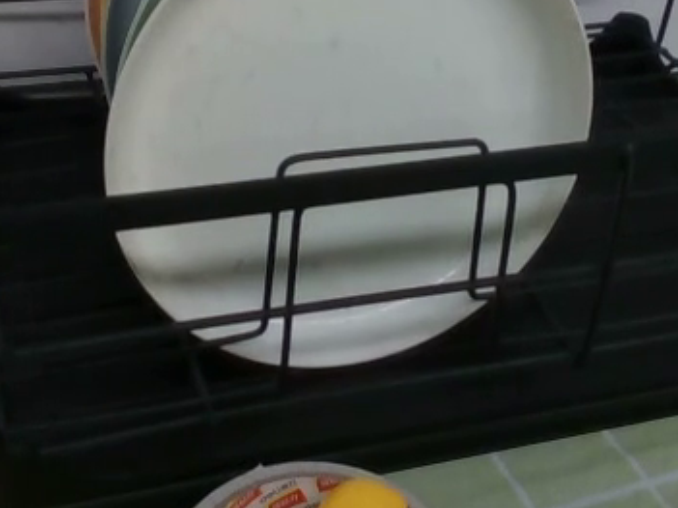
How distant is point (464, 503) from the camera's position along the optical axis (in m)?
0.451

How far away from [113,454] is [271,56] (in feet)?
0.523

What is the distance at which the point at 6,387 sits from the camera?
0.439 metres

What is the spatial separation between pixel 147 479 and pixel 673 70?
46.9cm

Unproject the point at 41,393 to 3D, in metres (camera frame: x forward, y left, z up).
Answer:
(0.449, 0.112, -0.053)

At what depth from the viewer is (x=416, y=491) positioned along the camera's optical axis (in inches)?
17.84

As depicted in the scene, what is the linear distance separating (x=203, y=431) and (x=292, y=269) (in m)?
0.069

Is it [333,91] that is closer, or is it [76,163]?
[333,91]

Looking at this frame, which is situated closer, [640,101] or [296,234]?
[296,234]

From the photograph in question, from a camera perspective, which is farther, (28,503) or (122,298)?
(122,298)

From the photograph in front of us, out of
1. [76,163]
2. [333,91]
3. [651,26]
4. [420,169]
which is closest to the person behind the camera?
[420,169]

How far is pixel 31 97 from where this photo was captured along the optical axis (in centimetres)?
65.9

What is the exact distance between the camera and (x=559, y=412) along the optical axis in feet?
1.553

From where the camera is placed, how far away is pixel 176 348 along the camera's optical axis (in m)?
0.470

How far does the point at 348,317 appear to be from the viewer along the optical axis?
0.489m

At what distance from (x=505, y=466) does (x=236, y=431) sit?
112 millimetres

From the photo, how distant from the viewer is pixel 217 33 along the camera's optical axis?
1.428 ft

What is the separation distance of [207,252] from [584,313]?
6.60 inches

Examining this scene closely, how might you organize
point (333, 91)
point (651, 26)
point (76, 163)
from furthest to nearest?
point (651, 26)
point (76, 163)
point (333, 91)

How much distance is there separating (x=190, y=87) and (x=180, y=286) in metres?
0.077

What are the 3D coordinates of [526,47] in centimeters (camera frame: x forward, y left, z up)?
(47.4, -7.7, 8.5)

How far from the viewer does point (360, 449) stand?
45.1 centimetres

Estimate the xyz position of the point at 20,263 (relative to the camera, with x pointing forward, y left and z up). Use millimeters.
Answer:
(534, 144, -4)
